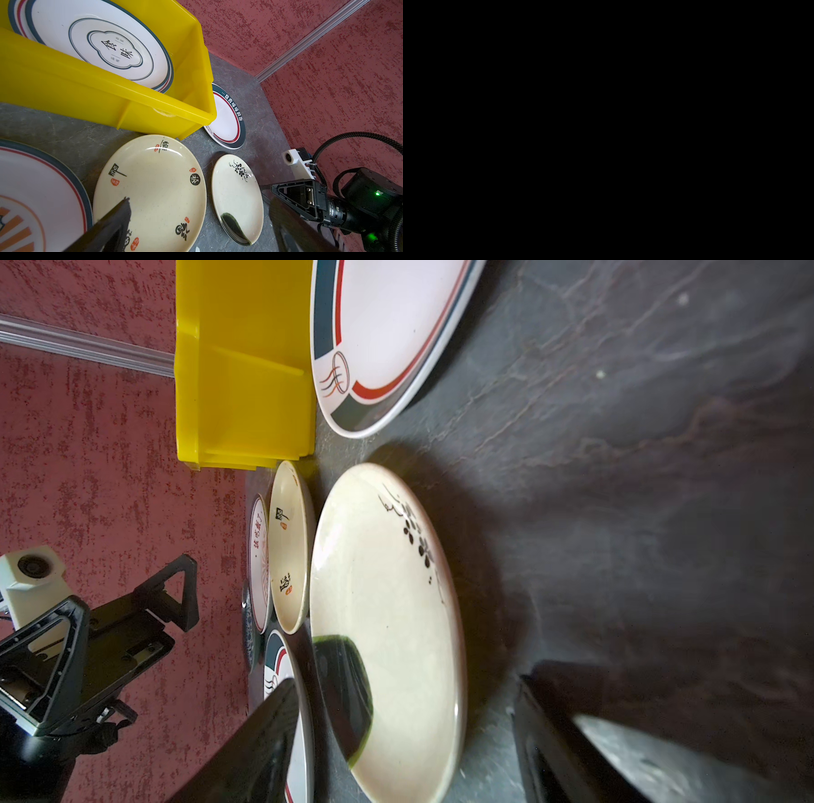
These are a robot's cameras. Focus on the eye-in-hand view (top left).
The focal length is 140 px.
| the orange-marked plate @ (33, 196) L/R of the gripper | left |
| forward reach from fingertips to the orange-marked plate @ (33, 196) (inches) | 1.0 |
